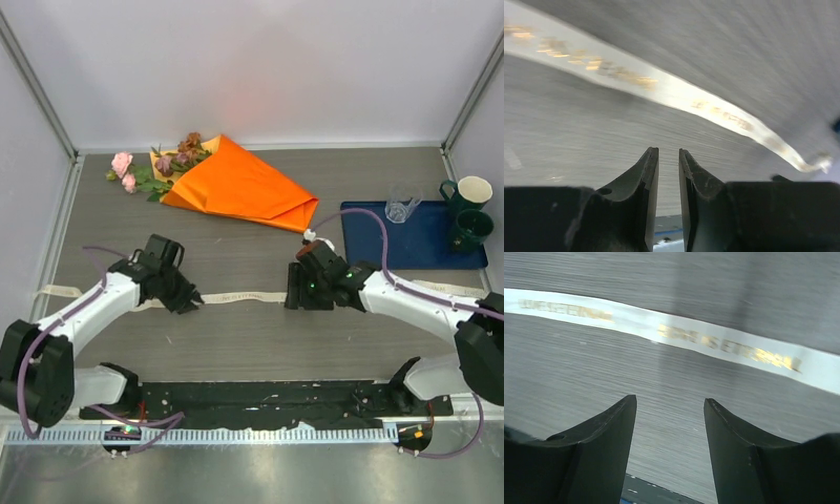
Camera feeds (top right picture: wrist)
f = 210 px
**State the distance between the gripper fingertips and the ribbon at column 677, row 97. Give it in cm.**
Estimated at 5.2 centimetres.

